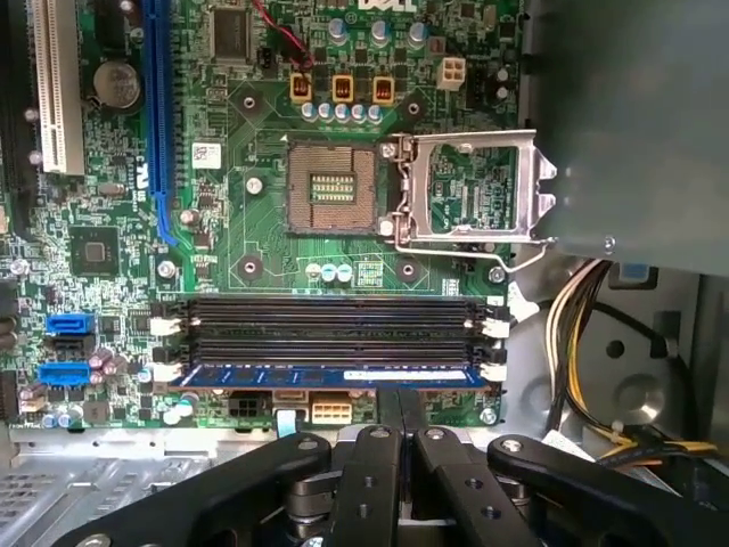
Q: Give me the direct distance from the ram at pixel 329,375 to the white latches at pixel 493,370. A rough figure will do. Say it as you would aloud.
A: seven centimetres
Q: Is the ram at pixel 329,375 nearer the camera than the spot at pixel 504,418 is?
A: yes
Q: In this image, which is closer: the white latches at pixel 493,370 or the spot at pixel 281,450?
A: the spot at pixel 281,450
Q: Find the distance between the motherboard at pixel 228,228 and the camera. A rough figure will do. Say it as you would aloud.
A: twenty-one centimetres
